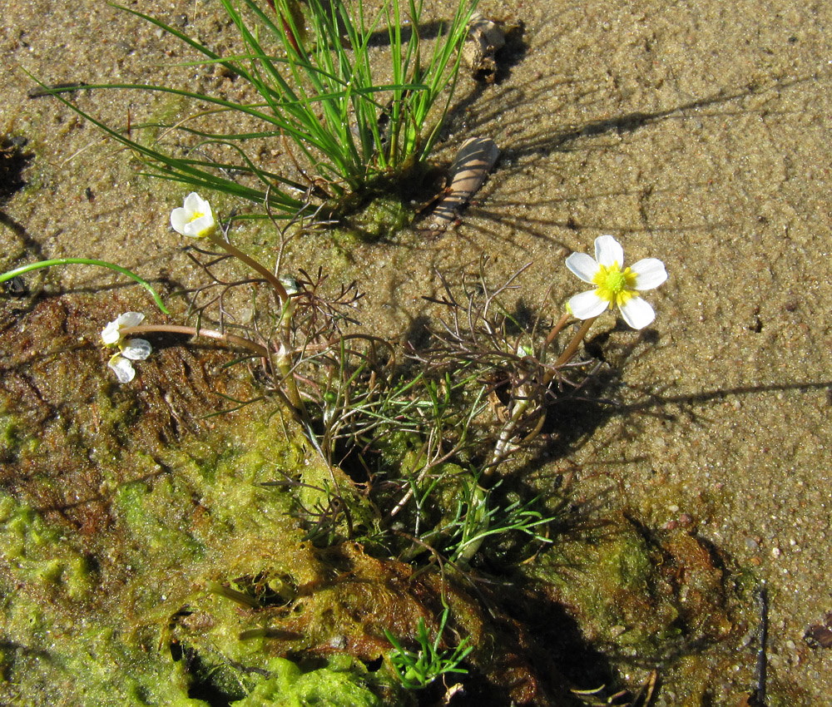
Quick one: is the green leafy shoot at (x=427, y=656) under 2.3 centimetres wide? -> Yes.
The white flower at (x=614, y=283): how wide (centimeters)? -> 1.5 centimetres.
